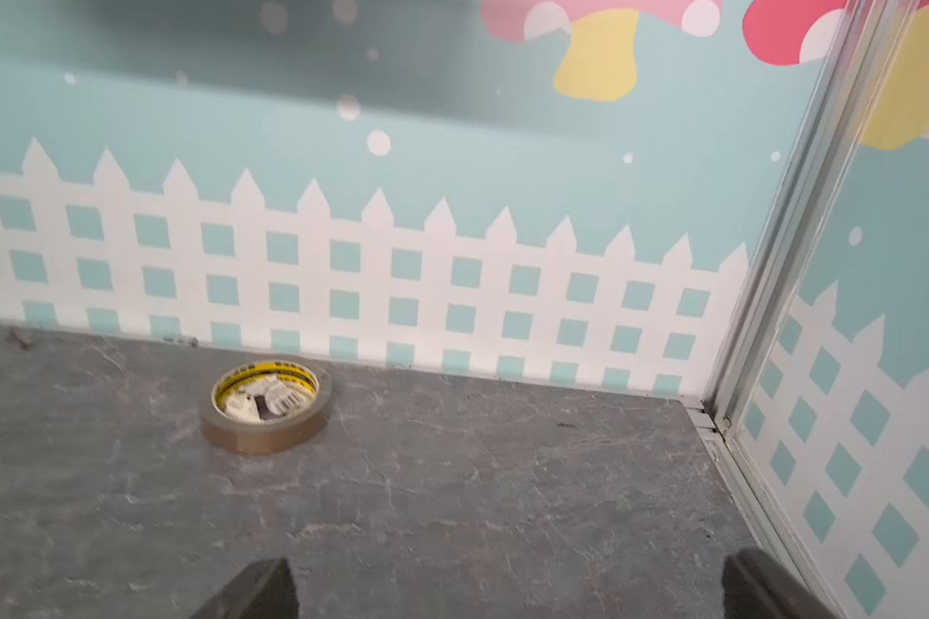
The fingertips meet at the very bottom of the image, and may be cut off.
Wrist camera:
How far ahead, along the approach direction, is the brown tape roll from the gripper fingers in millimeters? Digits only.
252
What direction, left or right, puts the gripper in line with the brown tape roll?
left
